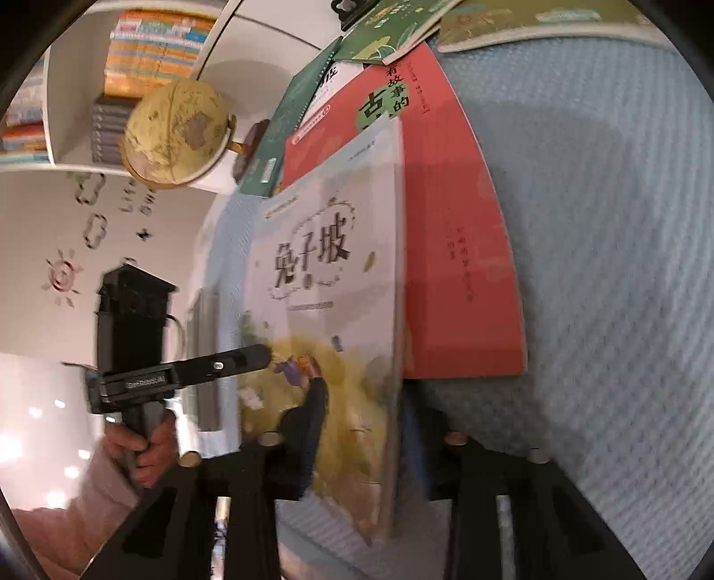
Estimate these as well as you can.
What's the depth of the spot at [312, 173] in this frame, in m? roughly 0.179 meters
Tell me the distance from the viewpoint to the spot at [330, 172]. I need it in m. roughly 0.160 meters
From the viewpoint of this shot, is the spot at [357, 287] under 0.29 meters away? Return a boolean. true
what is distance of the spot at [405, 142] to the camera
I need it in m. roughly 0.121 meters
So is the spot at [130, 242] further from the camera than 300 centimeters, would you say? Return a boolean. false
